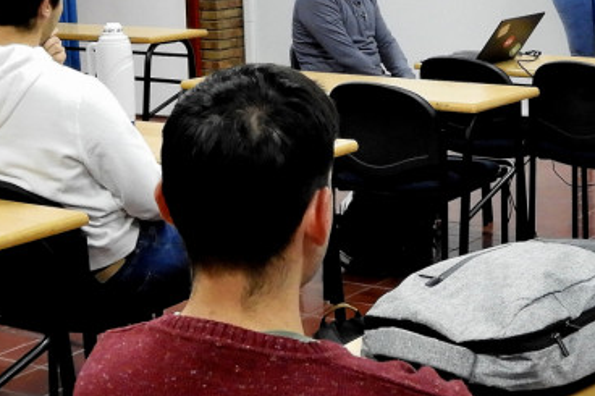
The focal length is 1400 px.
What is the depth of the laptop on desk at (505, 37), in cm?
570.9
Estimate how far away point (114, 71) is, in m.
4.926
